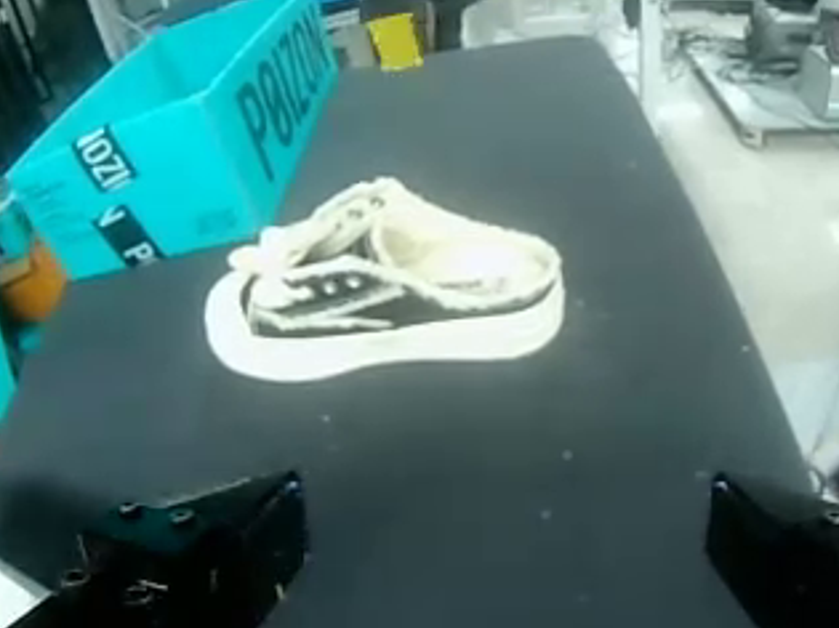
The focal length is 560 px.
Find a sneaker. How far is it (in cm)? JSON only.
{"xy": [376, 280], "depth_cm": 31.9}
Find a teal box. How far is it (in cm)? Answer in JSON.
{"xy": [171, 160], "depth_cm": 43.6}
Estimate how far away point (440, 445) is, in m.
0.33
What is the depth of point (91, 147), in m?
0.41
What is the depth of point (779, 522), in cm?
7.7
